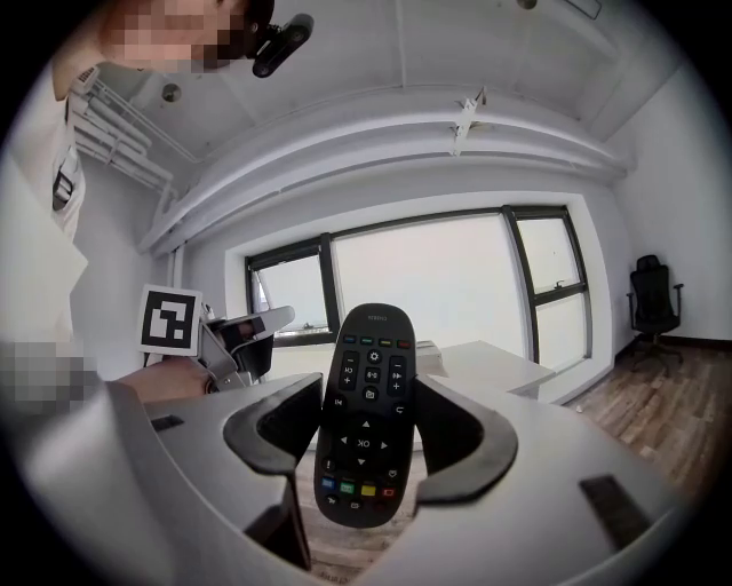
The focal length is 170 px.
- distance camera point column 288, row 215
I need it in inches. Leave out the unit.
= 48.1
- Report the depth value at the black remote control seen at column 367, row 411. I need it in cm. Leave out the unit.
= 9.4
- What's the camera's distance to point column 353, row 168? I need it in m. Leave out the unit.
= 1.029
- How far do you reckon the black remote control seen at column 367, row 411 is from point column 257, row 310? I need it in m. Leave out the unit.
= 1.883
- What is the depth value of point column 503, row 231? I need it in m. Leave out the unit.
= 1.272
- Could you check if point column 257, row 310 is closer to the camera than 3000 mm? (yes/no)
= Yes
